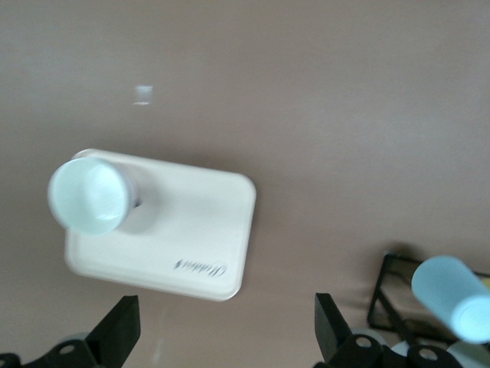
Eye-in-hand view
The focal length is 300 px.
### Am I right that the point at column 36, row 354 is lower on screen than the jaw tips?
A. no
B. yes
B. yes

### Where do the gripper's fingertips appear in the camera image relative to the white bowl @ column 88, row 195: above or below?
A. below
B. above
A. below

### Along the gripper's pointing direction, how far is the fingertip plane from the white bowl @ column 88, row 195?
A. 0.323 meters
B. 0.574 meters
A. 0.323 meters

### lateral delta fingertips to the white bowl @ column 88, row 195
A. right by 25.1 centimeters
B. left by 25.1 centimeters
B. left by 25.1 centimeters

